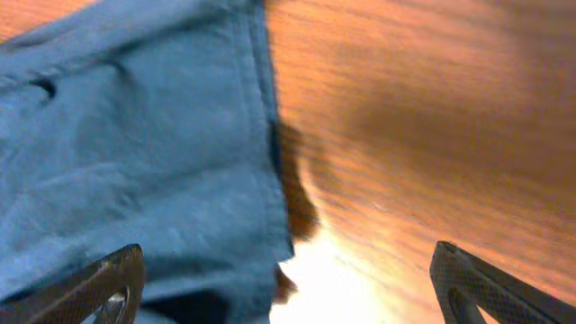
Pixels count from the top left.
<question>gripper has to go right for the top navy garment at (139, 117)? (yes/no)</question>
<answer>no</answer>
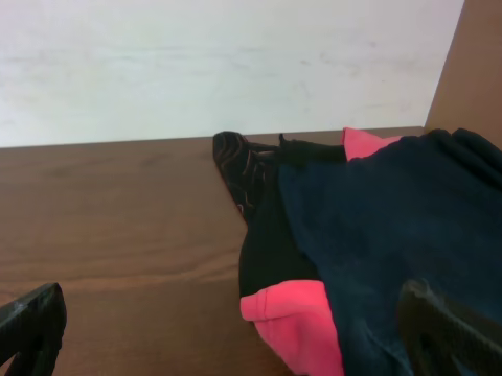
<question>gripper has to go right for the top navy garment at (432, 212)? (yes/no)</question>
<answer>yes</answer>
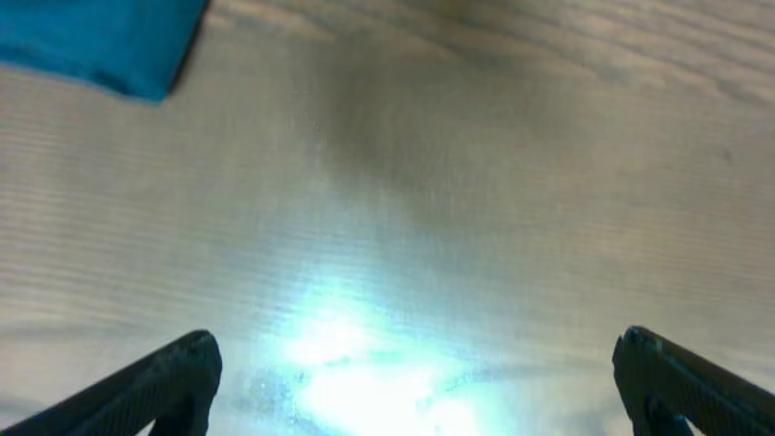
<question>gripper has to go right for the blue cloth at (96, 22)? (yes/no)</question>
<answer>no</answer>
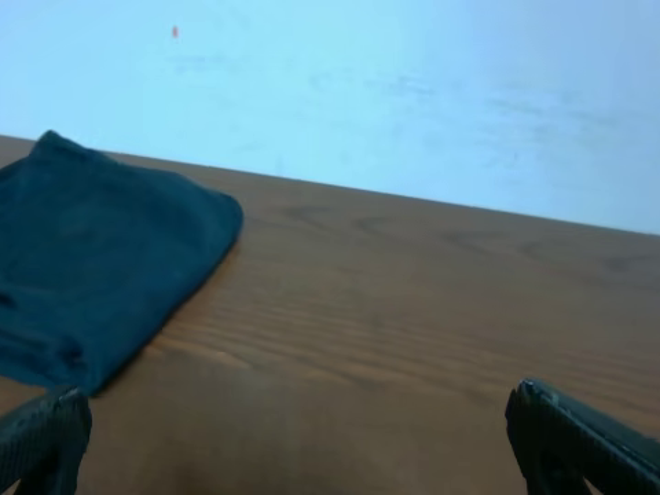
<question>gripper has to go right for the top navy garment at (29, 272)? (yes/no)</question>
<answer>no</answer>
